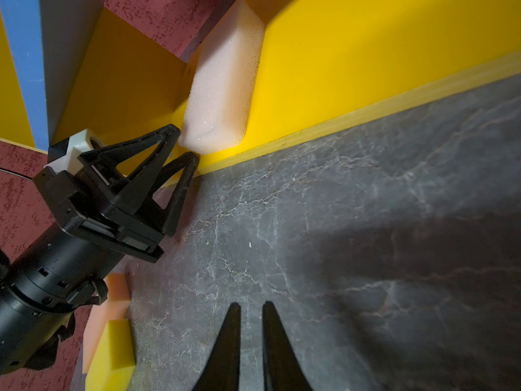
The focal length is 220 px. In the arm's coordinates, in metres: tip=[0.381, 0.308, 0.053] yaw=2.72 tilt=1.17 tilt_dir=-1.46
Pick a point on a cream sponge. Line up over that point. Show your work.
Cream sponge: at (223, 84)
Spot straight below the gripper: (300, 312)
Error right in the picture ≈ -0.020 m
Error up in the picture ≈ 0.148 m
Picture right, in the arm's axes = (cos(yaw), sin(yaw)) = (cos(2.72), sin(2.72)) = (-0.912, 0.409)
Picture up, in the arm's axes = (-sin(yaw), cos(yaw)) = (-0.409, -0.912)
Move = error right × picture right + error up × picture up = -0.020 × (-0.912, 0.409) + 0.148 × (-0.409, -0.912) = (-0.042, -0.143) m
New position = tip + move = (0.381, 0.308) + (-0.042, -0.143) = (0.339, 0.165) m
Length of the move = √((-0.042)² + (-0.143)²) = 0.149 m
Already lined up (within 0.02 m)? 0.149 ≥ 0.02, so no
